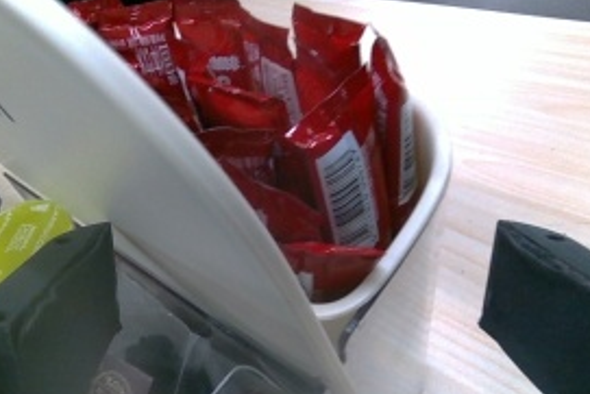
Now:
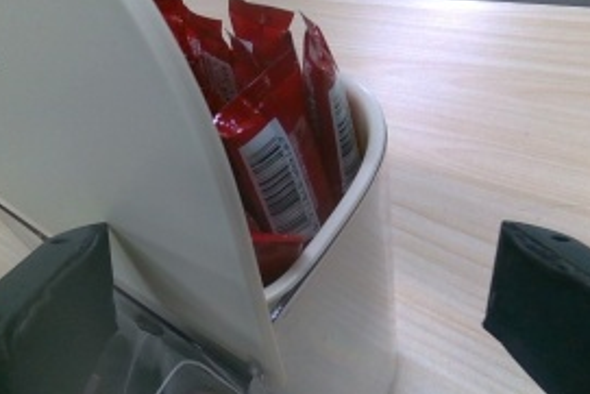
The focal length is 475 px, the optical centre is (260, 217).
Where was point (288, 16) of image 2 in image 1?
[359, 28]
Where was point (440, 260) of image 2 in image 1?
[466, 271]
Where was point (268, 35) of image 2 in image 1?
[336, 47]
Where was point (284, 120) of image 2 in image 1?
[357, 133]
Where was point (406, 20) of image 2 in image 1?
[430, 29]
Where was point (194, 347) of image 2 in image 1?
[253, 353]
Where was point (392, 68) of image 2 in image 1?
[417, 77]
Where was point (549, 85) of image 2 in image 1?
[575, 102]
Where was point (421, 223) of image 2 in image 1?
[446, 233]
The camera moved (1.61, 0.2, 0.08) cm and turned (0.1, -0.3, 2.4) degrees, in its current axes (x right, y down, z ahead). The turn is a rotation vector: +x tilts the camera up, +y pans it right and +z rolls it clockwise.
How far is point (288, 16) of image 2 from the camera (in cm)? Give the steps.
Match in image 1: (359, 28)
Lens distortion: small
Without the rotation = (359, 28) rotated by (-0.1, 0.3, -2.4) degrees = (354, 25)
Disparity in x = 354 - 288 = 66 px
Pixels from centre = 354 - 260 = 94 px
Depth = (focal length * move right - pixels from centre * move ahead) / disparity = (475 * 1.61 - 94 * 0.08) / 66 = (764.75 - 7.52) / 66 = 757.23 / 66 = 11.5 cm
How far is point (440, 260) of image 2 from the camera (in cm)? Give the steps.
Match in image 1: (466, 271)
Lens distortion: small
Without the rotation = (466, 271) rotated by (-0.1, 0.3, -2.4) degrees = (471, 263)
Disparity in x = 471 - 440 = 31 px
Pixels from centre = 471 - 260 = 211 px
Depth = (focal length * move right - pixels from centre * move ahead) / disparity = (475 * 1.61 - 211 * 0.08) / 31 = (764.75 - 16.88) / 31 = 747.87 / 31 = 24.1 cm
